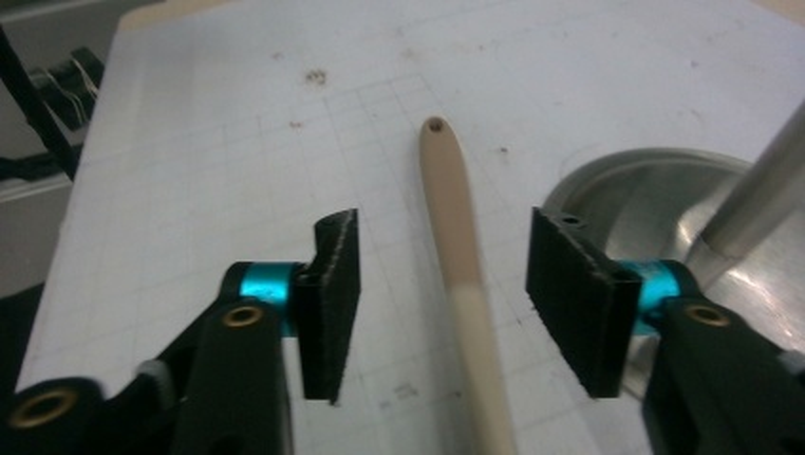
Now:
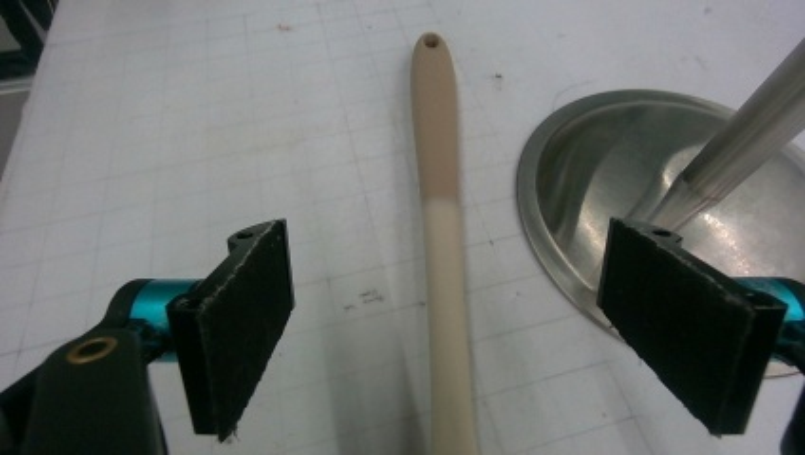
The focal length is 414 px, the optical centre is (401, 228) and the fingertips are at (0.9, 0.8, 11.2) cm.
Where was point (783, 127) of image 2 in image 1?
[799, 182]
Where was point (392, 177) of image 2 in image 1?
[412, 262]
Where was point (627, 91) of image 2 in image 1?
[631, 152]
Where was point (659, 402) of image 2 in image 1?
out of view
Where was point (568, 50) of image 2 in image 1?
[567, 117]
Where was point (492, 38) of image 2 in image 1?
[492, 113]
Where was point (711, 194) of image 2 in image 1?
[733, 253]
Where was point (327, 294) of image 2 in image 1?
[362, 392]
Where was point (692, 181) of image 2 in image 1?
[711, 241]
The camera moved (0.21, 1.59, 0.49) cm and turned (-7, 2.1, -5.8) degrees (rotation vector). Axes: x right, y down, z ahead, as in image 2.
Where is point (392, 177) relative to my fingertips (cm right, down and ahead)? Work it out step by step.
Match in image 1: (412, 262)
Lens distortion: small
Without the rotation = (412, 262) rotated by (7, -2.1, 5.8) degrees = (396, 212)
Disparity in y = 212 − 177 = 35 px
Pixels from centre = 212 − 228 = -16 px
Depth = (focal length × move down − pixels from centre × move ahead) ÷ disparity = (414 × 1.59 − (-16) × 0.49) ÷ 35 = (658.26 − (-7.84)) ÷ 35 = 666.1 ÷ 35 = 19.0 cm
Right of the camera = (x − centre x) × depth ÷ focal length = (392 − 401) × 19.0 ÷ 414 = -0.4 cm
Down from the camera = (y − centre y) × depth ÷ focal length = (177 − 228) × 19.0 ÷ 414 = -2.3 cm
Offset = (right, down, depth) − fingertips = (-0.4, -2.3, 19.0) − (0.9, 0.8, 11.2) = (-1.3, -3.1, 7.8) cm
Would closing now pinch that exact spot? no
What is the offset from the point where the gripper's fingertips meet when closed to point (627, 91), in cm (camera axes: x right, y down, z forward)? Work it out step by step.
Match in image 1: (631, 152)
Lens distortion: small
Without the rotation = (631, 152) rotated by (7, -2.1, 5.8) degrees = (626, 124)
Disparity in y = 124 − 91 = 33 px
Pixels from centre = 124 − 228 = -104 px
Depth = (focal length × move down − pixels from centre × move ahead) ÷ disparity = (414 × 1.59 − (-104) × 0.49) ÷ 33 = (658.26 − (-50.96)) ÷ 33 = 709.22 ÷ 33 = 21.5 cm
Right of the camera ≈ 11.9 cm
Down from the camera ≈ -7.2 cm
Offset = (right, down, depth) − fingertips = (11.9, -7.2, 21.5) − (0.9, 0.8, 11.2) = (11.0, -8.0, 10.3) cm
Would closing now pinch that exact spot? no
